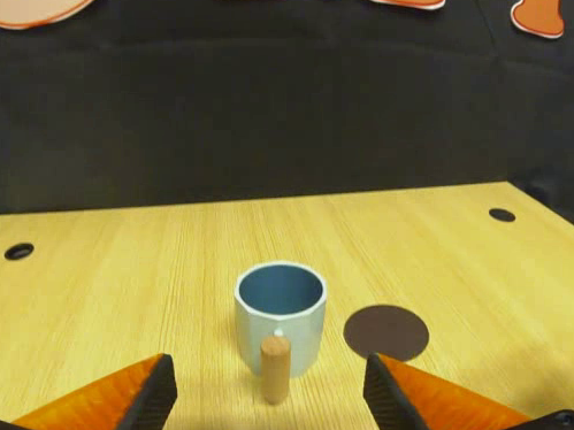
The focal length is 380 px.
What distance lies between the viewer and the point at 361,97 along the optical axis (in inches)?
22.41

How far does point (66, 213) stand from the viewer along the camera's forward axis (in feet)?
2.045

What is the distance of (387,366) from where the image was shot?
12.8cm

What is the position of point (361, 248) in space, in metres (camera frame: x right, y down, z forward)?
(0.110, 0.057, 0.532)

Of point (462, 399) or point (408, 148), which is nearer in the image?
point (462, 399)

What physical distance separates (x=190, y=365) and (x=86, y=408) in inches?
11.42

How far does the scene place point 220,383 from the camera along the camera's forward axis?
0.327 meters

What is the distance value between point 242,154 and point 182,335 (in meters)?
0.351

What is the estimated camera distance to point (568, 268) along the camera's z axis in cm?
45.0

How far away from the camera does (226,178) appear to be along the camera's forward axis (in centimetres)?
63.5

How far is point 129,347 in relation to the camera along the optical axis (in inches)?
14.54

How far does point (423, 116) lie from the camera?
0.603m

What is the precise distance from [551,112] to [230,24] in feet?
2.257

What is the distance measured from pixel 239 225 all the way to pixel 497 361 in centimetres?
43.9

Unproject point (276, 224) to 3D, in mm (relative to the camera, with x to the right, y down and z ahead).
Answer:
(-17, 18, 597)

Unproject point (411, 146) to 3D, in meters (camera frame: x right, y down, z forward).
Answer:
(0.232, -0.142, 0.647)

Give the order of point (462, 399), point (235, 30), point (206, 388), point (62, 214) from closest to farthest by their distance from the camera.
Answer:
1. point (462, 399)
2. point (206, 388)
3. point (235, 30)
4. point (62, 214)

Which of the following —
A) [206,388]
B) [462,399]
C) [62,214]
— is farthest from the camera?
[62,214]

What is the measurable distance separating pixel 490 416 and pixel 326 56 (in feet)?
1.809

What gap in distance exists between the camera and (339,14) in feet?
1.541

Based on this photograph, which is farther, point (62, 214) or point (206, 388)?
point (62, 214)

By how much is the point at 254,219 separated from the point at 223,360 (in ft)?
0.999
